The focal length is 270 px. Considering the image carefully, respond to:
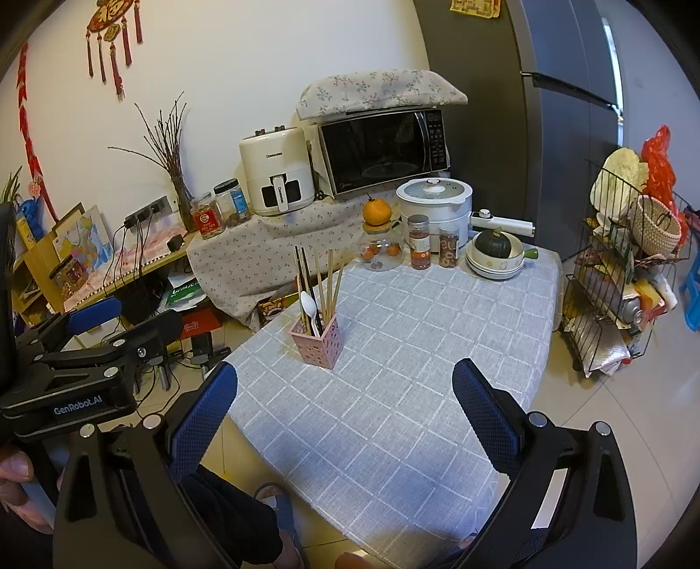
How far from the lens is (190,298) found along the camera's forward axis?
36.47 inches

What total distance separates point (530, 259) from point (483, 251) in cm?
20.7

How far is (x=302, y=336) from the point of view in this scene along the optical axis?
49.8 cm

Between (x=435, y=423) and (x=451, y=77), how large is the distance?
4.070 ft

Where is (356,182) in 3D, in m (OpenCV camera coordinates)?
(0.038, -0.358, 0.852)

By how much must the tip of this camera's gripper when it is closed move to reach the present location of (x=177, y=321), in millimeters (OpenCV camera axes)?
(-98, -18, 4)

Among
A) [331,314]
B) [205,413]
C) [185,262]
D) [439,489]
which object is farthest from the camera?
[185,262]

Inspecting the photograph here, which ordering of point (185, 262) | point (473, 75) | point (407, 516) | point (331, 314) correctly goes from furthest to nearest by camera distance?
1. point (185, 262)
2. point (473, 75)
3. point (331, 314)
4. point (407, 516)

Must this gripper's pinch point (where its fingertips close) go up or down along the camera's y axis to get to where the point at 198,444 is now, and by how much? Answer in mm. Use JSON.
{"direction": "down", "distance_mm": 20}

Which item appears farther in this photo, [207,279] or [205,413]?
[207,279]

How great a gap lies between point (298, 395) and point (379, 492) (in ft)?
0.826

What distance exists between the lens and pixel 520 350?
1.535 ft

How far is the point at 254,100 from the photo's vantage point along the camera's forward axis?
852 millimetres

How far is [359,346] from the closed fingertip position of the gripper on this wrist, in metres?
0.460

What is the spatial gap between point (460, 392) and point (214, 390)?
0.336 ft

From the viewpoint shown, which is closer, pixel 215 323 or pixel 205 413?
pixel 205 413

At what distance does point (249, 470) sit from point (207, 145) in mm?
1184

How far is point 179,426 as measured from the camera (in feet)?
0.225

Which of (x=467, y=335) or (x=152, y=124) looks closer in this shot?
(x=467, y=335)

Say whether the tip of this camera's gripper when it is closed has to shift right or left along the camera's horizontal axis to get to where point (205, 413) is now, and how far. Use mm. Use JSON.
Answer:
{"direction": "left", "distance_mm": 53}

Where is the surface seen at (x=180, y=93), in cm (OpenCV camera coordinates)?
(-66.6, -79.2, 71.8)

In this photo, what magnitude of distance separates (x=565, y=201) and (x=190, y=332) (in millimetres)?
1710

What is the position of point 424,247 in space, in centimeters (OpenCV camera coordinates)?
(21.4, -11.5, 70.3)

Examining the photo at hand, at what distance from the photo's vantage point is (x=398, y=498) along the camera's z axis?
314 mm

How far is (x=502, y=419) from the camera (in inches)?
2.84

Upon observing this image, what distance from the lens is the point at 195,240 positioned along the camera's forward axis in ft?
2.920

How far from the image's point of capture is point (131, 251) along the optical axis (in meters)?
0.864
